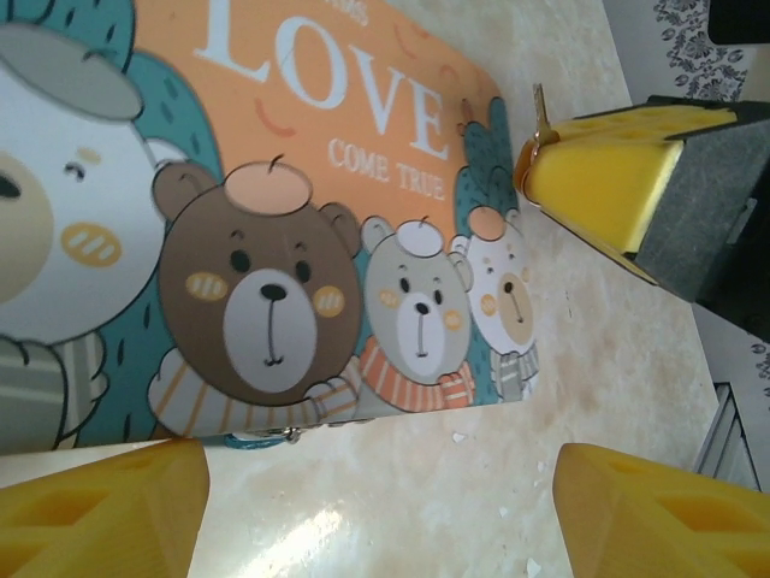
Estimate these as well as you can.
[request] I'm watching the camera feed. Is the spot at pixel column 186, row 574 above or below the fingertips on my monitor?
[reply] below
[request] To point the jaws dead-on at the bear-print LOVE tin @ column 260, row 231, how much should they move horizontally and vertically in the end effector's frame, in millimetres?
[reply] left: 26, up: 39
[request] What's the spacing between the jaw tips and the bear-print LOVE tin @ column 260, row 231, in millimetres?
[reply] 55
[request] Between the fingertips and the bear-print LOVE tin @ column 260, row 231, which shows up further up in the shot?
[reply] the bear-print LOVE tin @ column 260, row 231
